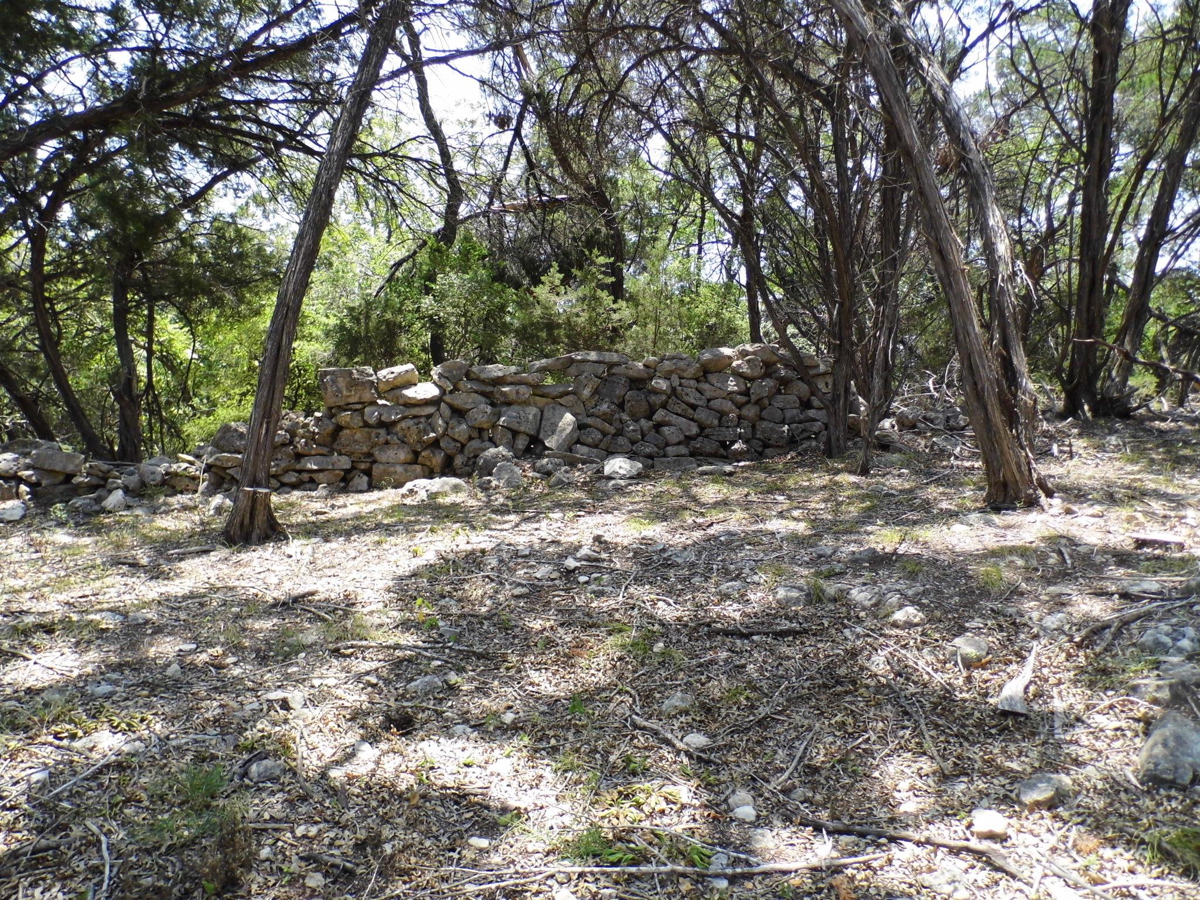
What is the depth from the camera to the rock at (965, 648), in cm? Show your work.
Edges: (947, 649), (988, 649)
Physical size across the line of sight ~ 17.8 cm
Apparent size = 988 - 947 = 41 px
Focal length ~ 870 px
Distance from the camera = focal length * physical size / apparent size = 870 * 17.8 / 41 = 377.7 cm
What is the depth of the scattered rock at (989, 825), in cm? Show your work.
Edges: (971, 823), (1008, 824)
Physical size across the line of sight ~ 11.3 cm
Apparent size = sqrt((1008 - 971)**2 + (824 - 823)**2) = 37 px
Distance from the camera = focal length * physical size / apparent size = 870 * 11.3 / 37 = 265.7 cm
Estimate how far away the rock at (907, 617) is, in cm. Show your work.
Edges: (888, 621), (923, 614)
Physical size across the line of sight ~ 17.0 cm
Apparent size = sqrt((923 - 888)**2 + (621 - 614)**2) = 36 px
Distance from the camera = focal length * physical size / apparent size = 870 * 17.0 / 36 = 410.8 cm
